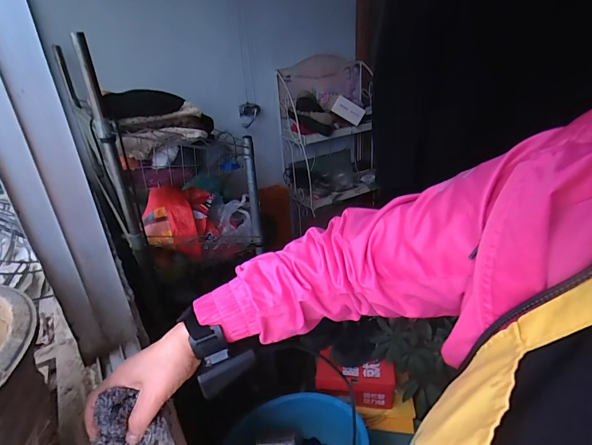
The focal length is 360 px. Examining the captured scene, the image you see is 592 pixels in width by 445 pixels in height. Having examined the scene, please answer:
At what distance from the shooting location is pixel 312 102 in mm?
1738

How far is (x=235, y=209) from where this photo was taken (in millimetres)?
1027

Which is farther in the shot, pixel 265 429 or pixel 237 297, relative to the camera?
pixel 265 429

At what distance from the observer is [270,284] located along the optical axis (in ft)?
1.267

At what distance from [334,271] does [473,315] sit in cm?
14.9

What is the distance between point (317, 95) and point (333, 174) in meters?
0.402

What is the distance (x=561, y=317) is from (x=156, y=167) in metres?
0.790

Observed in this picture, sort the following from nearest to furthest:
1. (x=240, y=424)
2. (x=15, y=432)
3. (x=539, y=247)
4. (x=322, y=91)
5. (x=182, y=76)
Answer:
(x=539, y=247) → (x=15, y=432) → (x=240, y=424) → (x=182, y=76) → (x=322, y=91)

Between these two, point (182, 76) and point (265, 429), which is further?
point (182, 76)

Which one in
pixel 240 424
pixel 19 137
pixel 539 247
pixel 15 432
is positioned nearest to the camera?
pixel 539 247

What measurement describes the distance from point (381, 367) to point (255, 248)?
0.569m

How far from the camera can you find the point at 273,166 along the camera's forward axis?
1.778 metres

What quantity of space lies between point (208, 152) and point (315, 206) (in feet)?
2.943

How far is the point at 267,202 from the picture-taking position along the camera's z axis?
1734mm

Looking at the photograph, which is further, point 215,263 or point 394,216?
point 215,263

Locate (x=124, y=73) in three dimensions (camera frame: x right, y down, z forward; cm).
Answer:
(-64.5, -56.2, 135.1)

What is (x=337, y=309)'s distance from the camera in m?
0.405

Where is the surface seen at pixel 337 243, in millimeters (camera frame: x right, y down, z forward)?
(45, 23, 384)

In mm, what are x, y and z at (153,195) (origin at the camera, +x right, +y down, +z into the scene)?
(-363, -70, 911)

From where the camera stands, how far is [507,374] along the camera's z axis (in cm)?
21.2

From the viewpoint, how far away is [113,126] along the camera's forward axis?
0.722 meters

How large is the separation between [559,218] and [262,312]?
10.66 inches

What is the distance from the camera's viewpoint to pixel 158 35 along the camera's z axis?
3.521 feet
